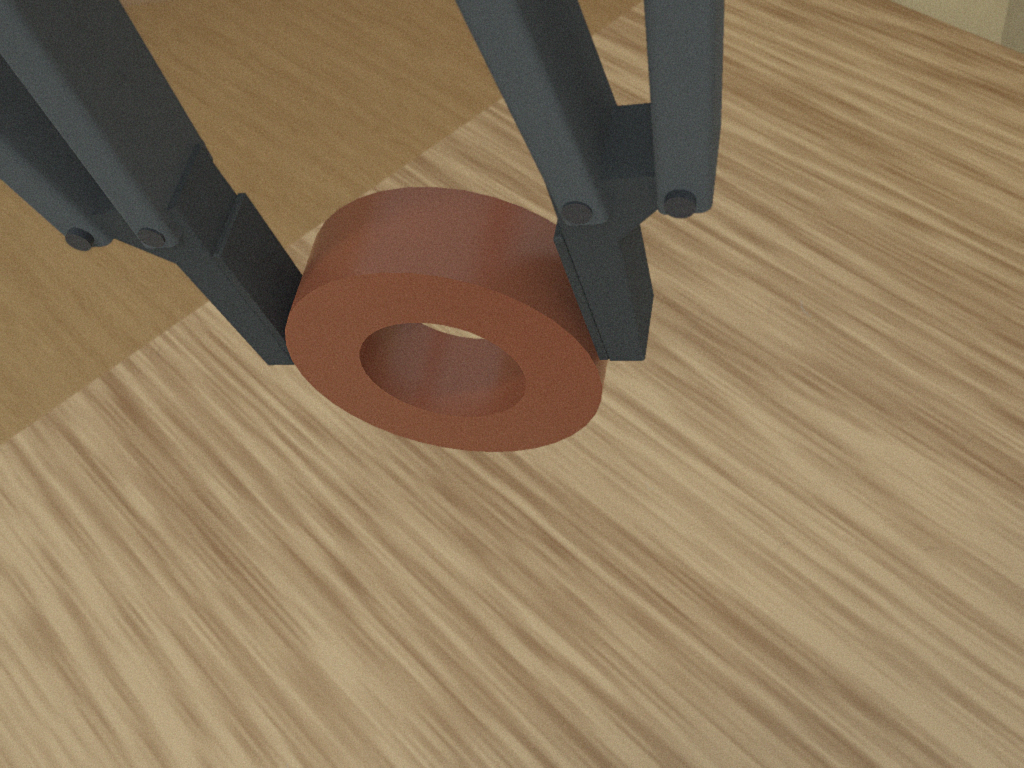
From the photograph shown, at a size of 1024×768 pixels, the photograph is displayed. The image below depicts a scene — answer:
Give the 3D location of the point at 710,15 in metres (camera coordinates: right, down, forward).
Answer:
(0.023, -0.043, 0.129)

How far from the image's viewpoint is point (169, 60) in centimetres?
235.6

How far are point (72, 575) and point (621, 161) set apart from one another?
0.39 meters

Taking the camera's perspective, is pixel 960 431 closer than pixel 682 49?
No

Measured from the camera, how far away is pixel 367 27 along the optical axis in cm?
234.1

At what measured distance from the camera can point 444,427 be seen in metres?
0.23

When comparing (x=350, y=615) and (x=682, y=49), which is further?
(x=350, y=615)

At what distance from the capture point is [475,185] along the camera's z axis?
23.43 inches

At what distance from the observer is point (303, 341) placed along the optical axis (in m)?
0.21

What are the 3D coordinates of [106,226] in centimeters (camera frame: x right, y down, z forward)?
(-7.0, -2.7, 19.0)

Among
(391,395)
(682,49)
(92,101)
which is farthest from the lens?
(391,395)

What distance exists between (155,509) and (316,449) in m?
0.07

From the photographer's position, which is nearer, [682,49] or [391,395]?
[682,49]

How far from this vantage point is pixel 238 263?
0.20 metres

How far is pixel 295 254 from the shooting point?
0.58m

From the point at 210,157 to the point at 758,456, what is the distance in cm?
32.2

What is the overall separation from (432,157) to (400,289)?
441mm

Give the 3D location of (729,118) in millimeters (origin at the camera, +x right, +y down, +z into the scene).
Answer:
(119, -145, 603)

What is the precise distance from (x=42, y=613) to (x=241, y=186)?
5.583ft

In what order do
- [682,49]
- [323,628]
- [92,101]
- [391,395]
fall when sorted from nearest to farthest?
1. [682,49]
2. [92,101]
3. [391,395]
4. [323,628]

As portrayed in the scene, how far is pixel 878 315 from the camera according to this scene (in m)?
0.51

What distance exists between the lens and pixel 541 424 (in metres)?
0.22
